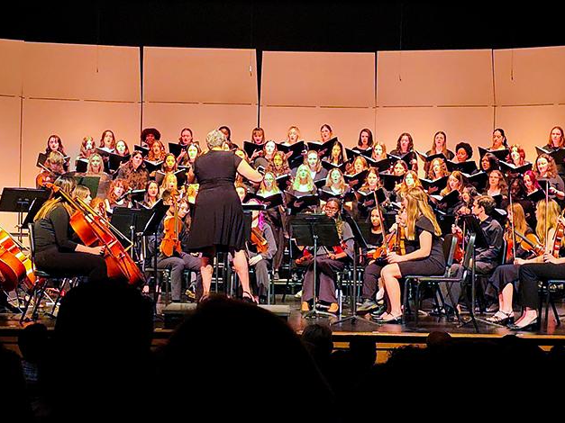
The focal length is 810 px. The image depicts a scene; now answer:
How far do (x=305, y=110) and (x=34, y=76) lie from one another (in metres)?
3.94

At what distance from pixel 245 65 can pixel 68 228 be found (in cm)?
603

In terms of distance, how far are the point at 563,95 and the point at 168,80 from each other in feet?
18.6

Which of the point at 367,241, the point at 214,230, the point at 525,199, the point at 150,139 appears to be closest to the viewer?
the point at 214,230

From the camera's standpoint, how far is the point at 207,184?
622cm

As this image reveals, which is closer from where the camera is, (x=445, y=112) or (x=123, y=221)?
(x=123, y=221)

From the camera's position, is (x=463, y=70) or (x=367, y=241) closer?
(x=367, y=241)

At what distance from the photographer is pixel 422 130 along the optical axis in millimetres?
11715

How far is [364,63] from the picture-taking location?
11.9 m

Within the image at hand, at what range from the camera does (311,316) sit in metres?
7.27

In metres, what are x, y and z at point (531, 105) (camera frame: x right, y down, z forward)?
(3.49, -1.49, 11.32)

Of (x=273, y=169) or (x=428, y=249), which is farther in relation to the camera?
(x=273, y=169)

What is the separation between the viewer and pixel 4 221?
11045 millimetres

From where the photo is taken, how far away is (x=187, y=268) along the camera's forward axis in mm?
8576

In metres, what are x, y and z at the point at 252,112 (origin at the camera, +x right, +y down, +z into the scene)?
(-0.44, -1.46, 11.99)

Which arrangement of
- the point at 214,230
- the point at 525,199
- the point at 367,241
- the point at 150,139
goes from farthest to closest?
the point at 150,139 → the point at 525,199 → the point at 367,241 → the point at 214,230

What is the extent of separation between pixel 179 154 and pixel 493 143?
4.09 meters

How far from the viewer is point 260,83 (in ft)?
39.5

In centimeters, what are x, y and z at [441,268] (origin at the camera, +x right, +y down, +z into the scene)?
(133, 48, 675)

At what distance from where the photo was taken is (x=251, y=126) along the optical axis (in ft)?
39.3

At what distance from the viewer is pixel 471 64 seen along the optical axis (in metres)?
11.5

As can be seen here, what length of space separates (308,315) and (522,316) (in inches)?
73.3

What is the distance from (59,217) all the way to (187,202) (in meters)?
2.47
